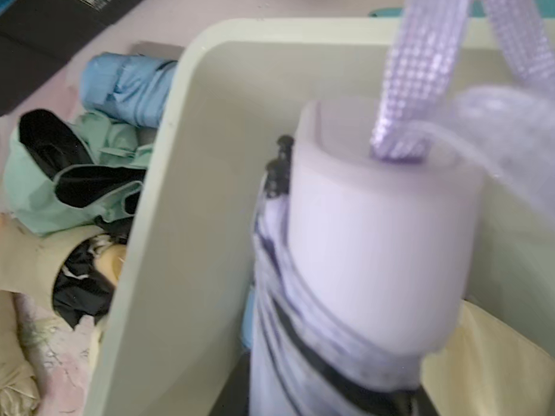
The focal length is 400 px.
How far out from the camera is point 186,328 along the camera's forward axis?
23.3cm

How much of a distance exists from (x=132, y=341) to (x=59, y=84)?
0.400m

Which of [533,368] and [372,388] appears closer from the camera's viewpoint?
[372,388]

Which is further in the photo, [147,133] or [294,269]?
[147,133]

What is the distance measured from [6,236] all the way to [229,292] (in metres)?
0.283

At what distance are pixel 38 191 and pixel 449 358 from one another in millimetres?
338

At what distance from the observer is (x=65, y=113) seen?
0.483 metres

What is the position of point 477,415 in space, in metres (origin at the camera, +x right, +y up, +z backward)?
(0.093, -0.088, -0.192)

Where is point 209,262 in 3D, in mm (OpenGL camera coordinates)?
(-37, -27, -237)

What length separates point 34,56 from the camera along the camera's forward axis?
1.505 feet

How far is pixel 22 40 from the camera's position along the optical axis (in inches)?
16.97

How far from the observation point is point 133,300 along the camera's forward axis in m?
0.202

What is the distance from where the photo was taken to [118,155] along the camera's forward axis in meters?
0.375

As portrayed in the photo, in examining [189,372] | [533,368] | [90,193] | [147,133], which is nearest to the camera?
[533,368]

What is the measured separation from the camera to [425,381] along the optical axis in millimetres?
198

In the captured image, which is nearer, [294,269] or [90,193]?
[294,269]

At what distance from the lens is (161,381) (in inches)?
8.87

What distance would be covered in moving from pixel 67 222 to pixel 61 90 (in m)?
0.191

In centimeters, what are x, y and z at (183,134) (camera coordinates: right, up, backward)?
(-4.6, 3.5, -20.2)

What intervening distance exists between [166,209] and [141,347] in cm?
6.2

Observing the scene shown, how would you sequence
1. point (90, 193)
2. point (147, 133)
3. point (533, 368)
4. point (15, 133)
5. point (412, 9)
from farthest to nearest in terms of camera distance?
point (147, 133) → point (15, 133) → point (90, 193) → point (533, 368) → point (412, 9)

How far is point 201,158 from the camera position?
215mm
